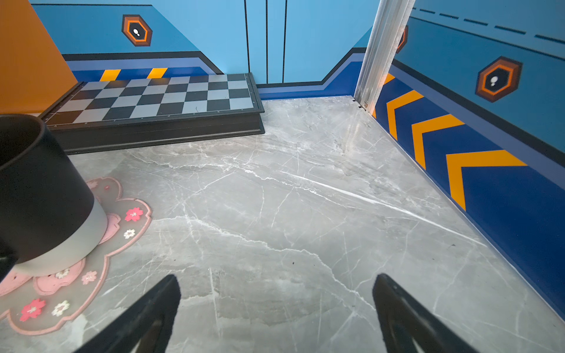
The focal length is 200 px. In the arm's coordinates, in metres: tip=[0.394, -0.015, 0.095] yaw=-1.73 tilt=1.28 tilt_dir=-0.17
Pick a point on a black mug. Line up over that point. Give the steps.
Black mug: pixel (40, 196)
Where the gripper would land: (272, 327)
Offset right in the image: about -0.161 m
Offset up in the image: about 0.057 m
Image right, in the arm's axes = (cos(yaw), sin(yaw)) = (cos(-1.73), sin(-1.73)) = (-0.159, -0.987)
Image up, in the arm's axes = (-sin(yaw), cos(yaw)) = (0.987, -0.159)
Move = offset right * image right + offset up * image up = -0.161 * (-0.159, -0.987) + 0.057 * (0.987, -0.159) = (0.082, 0.150) m
Target = tip + move = (0.394, -0.015) + (0.082, 0.150) = (0.476, 0.135) m
Length of the move = sqrt(0.082^2 + 0.150^2) = 0.171 m
Lined up before moving (within 0.02 m)? 0.171 >= 0.02, so no
